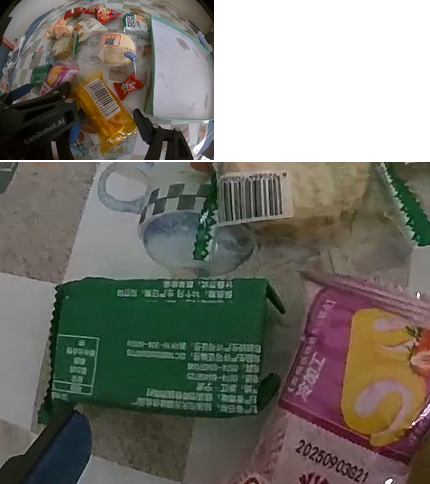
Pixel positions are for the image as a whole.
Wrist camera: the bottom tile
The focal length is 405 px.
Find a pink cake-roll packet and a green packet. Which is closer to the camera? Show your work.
Pink cake-roll packet: pixel (325, 477), depth ≈ 9.1 cm
Green packet: pixel (163, 350), depth ≈ 11.7 cm
Compare the depths: 9.1 < 11.7
Closer to the camera: pink cake-roll packet
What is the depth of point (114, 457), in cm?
13.4
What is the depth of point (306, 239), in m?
0.142
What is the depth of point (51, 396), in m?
0.117
